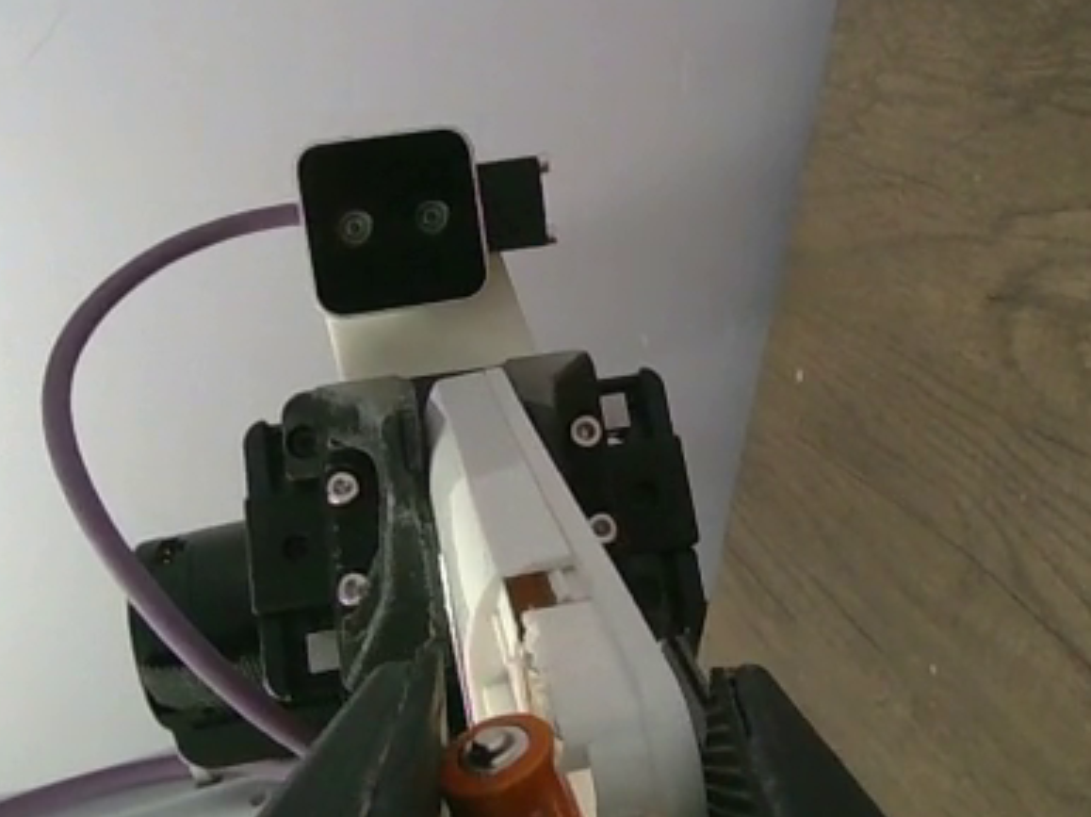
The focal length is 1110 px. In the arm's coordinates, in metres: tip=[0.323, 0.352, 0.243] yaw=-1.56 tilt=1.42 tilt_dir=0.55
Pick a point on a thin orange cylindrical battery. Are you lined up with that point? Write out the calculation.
Thin orange cylindrical battery: at (510, 795)
Spot straight below the gripper: (600, 734)
Gap right in the image ≈ 0.009 m, after correcting for the viewing angle (in raw pixels, the point is left of the landing spot)
Gap up in the image ≈ -0.007 m
Image right, in the arm's axes = (cos(yaw), sin(yaw)) = (cos(-1.56), sin(-1.56)) = (0.011, -1.000)
Image up, in the arm's axes = (-sin(yaw), cos(yaw)) = (1.000, 0.011)
Move = gap right × image right + gap up × image up = 0.009 × (0.011, -1.000) + (-0.007) × (1.000, 0.011) = (-0.007, -0.009) m
Target = tip + move = (0.323, 0.352) + (-0.007, -0.009) = (0.316, 0.343) m
Length of the move = √((-0.007)² + (-0.009)²) = 0.011 m
Lined up (within 0.02 m)? 0.011 < 0.02, so yes
